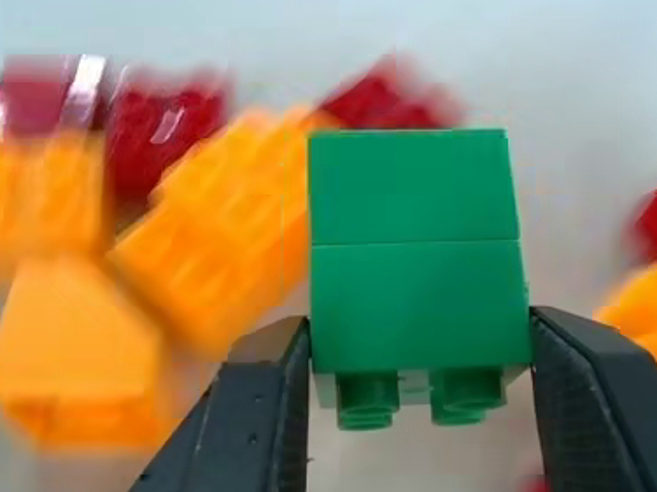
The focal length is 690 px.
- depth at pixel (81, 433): 14cm
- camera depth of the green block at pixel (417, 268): 10cm
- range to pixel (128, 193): 18cm
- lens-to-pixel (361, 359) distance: 9cm
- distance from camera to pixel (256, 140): 17cm
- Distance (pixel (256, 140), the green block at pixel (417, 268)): 8cm
